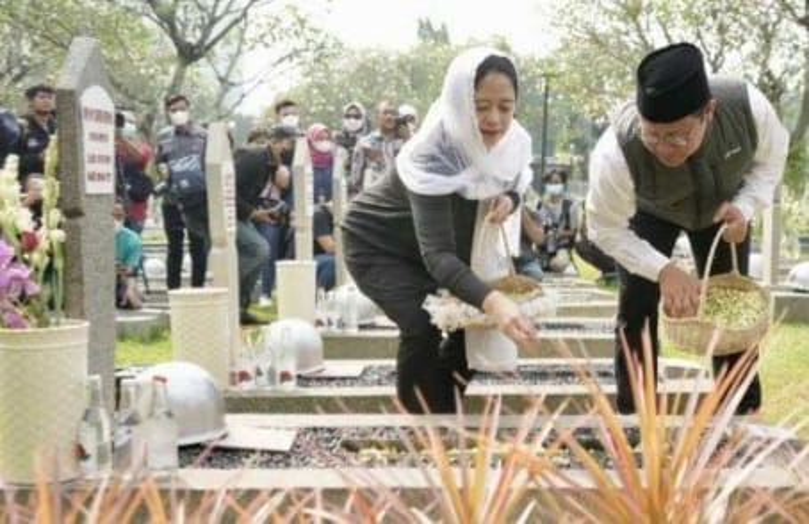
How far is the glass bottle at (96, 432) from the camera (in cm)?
340.0
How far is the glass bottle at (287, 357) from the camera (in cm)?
531.2
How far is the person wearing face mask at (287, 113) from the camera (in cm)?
1044.1
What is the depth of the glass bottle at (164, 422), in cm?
348.2
